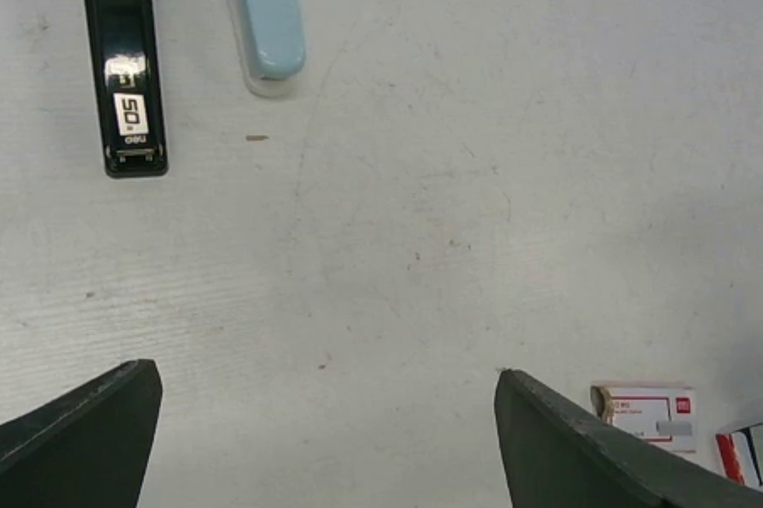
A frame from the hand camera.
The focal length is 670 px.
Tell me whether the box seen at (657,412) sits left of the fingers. no
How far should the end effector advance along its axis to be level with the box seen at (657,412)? Looks like 123 mm.
